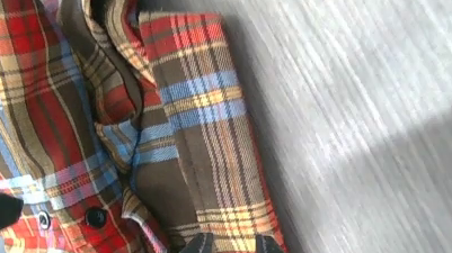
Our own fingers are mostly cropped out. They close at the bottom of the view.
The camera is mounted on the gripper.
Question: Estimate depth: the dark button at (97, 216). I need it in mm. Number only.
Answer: 254

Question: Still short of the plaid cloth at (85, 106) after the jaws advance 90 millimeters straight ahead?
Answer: Yes.

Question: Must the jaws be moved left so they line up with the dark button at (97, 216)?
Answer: Yes.

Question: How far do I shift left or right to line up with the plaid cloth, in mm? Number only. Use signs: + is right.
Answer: -86

